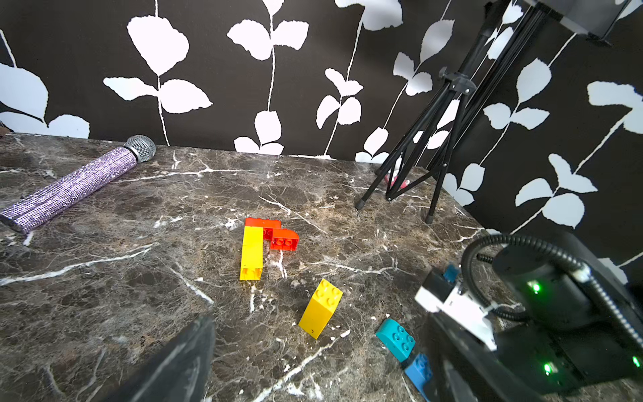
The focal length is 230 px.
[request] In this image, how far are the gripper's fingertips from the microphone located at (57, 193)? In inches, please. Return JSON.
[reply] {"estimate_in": 17.7}
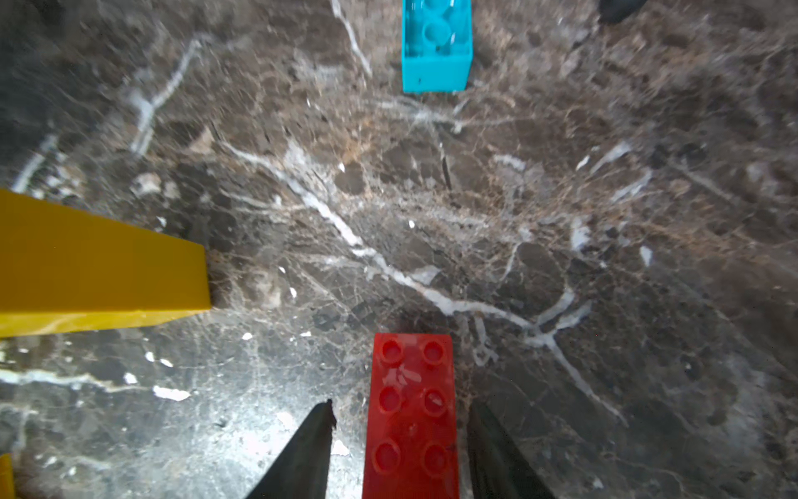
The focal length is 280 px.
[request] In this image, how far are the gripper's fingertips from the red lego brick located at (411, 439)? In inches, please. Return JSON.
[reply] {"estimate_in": 0.4}
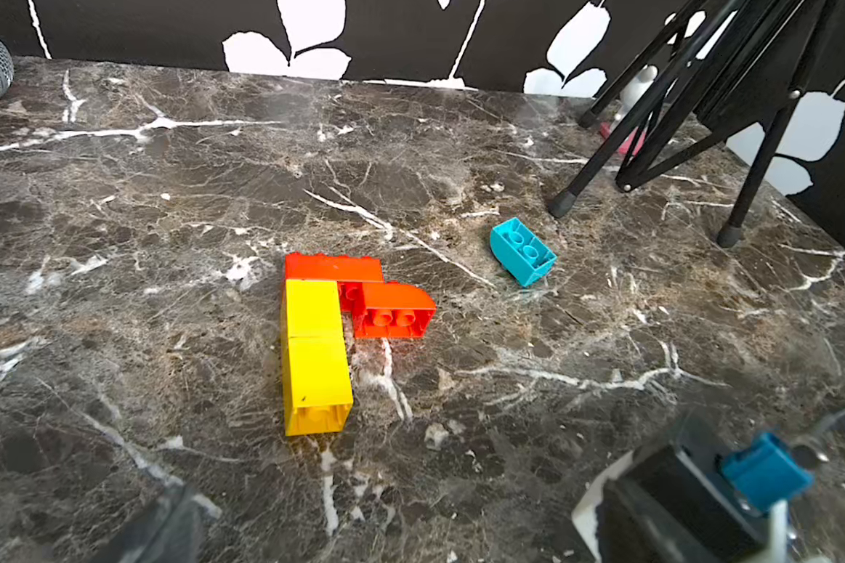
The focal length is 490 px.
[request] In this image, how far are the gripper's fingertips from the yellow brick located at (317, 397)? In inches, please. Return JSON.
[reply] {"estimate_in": 6.5}
